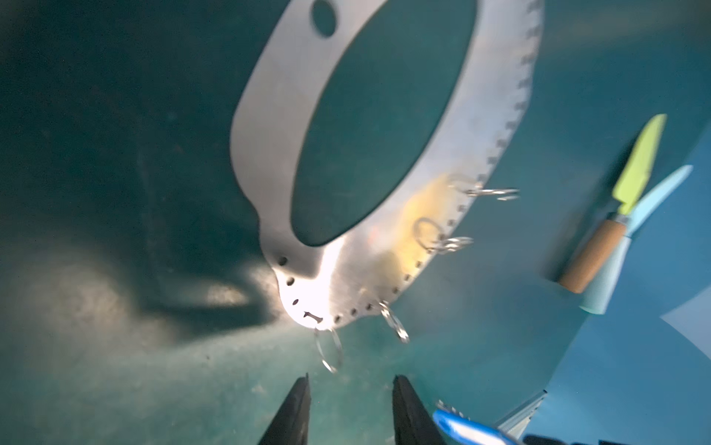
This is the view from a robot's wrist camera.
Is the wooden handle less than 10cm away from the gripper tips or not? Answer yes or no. no
